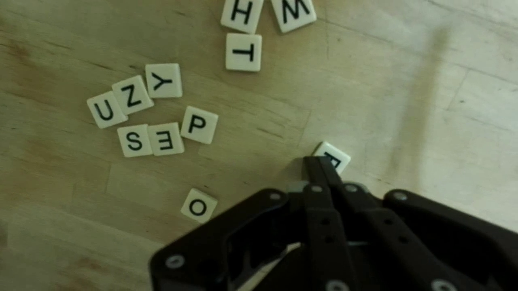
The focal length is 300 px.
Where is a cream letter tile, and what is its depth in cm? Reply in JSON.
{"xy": [342, 157], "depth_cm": 17.3}
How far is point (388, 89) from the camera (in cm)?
16.0
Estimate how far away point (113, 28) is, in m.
0.165
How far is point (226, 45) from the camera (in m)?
0.158
